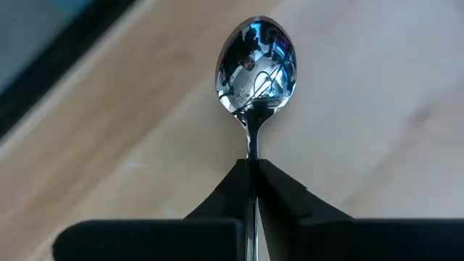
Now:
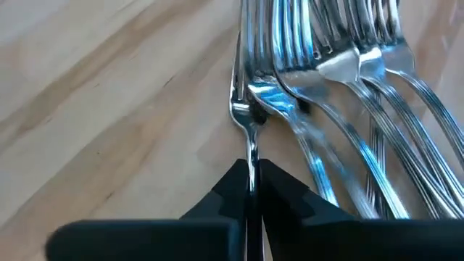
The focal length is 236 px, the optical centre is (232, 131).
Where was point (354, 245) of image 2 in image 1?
on the gripper
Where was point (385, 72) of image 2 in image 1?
out of view
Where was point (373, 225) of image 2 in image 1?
on the gripper
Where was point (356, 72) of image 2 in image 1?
out of view
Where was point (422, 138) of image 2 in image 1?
out of view
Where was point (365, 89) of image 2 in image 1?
out of view
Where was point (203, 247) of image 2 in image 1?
on the gripper
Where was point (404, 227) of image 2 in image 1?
on the gripper
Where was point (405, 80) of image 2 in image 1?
out of view
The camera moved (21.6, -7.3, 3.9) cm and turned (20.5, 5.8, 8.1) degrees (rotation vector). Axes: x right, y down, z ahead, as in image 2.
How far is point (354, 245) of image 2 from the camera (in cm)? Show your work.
Same point in image 1: it moves with the camera, so can't triangulate
Depth by eye ≈ 3.7 cm
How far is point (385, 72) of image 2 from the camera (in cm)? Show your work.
Same point in image 1: out of view, so can't triangulate
Depth by eye ≈ 13.9 cm
